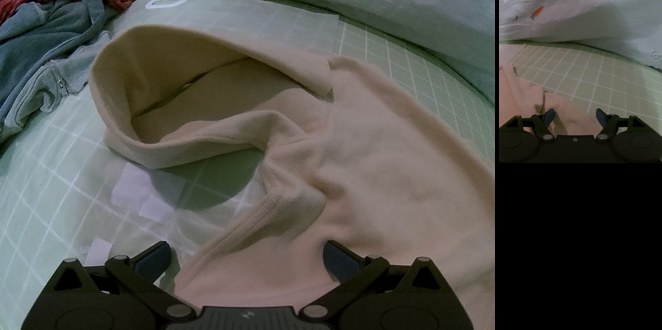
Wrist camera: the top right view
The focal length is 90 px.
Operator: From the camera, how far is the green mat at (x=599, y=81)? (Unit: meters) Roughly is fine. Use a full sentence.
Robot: The depth of the green mat at (x=599, y=81) is 0.22 meters.
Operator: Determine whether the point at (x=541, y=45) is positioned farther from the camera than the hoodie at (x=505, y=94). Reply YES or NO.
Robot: YES
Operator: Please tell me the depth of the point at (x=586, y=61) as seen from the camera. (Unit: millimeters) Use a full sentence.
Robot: From where the picture was taken, the point at (x=586, y=61) is about 271 millimeters away.
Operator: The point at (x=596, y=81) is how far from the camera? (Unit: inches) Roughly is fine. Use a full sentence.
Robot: The range from the camera to the point at (x=596, y=81) is 9 inches.
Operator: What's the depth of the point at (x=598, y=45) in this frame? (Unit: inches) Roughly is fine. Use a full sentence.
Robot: From the lens, the point at (x=598, y=45) is about 12 inches away.
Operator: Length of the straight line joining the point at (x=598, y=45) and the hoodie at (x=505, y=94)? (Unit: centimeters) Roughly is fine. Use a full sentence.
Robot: Going straight from the point at (x=598, y=45) to the hoodie at (x=505, y=94) covers 32 centimeters.
